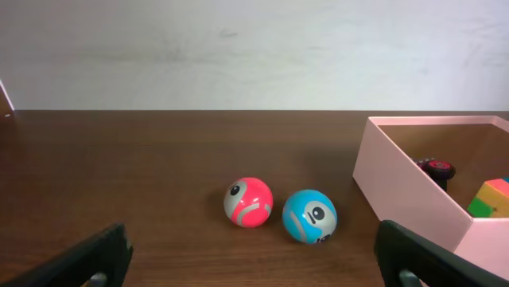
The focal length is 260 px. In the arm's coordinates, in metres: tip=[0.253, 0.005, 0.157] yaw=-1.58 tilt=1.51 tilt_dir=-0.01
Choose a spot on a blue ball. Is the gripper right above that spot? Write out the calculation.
Blue ball: pixel (310, 215)
Where the gripper would land: below the picture
Offset right in the picture ~ 0.059 m
Offset up in the picture ~ 0.130 m
Picture right, in the arm's axes = (cos(yaw), sin(yaw)) = (cos(-1.58), sin(-1.58)) = (-0.009, -1.000)
Picture up, in the arm's axes = (-sin(yaw), cos(yaw)) = (1.000, -0.009)
Move = offset right * picture right + offset up * picture up = 0.059 * (-0.009, -1.000) + 0.130 * (1.000, -0.009) = (0.129, -0.060) m
Target = tip + move = (0.253, 0.005) + (0.129, -0.060) = (0.382, -0.055) m
Length of the move = sqrt(0.129**2 + (-0.060)**2) = 0.142 m
Lined up (within 0.02 m)? 0.142 >= 0.02, so no
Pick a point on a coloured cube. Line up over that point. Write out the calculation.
Coloured cube: pixel (488, 206)
Where the gripper would land: below the picture
Offset right in the picture ~ 0.285 m
Offset up in the picture ~ 0.169 m
Picture right, in the arm's axes = (cos(yaw), sin(yaw)) = (cos(-1.58), sin(-1.58)) = (-0.009, -1.000)
Picture up, in the arm's axes = (-sin(yaw), cos(yaw)) = (1.000, -0.009)
Move = offset right * picture right + offset up * picture up = 0.285 * (-0.009, -1.000) + 0.169 * (1.000, -0.009) = (0.166, -0.287) m
Target = tip + move = (0.253, 0.005) + (0.166, -0.287) = (0.419, -0.282) m
Length of the move = sqrt(0.166**2 + (-0.287)**2) = 0.332 m
Lined up before the move (within 0.02 m)? 0.332 >= 0.02, so no
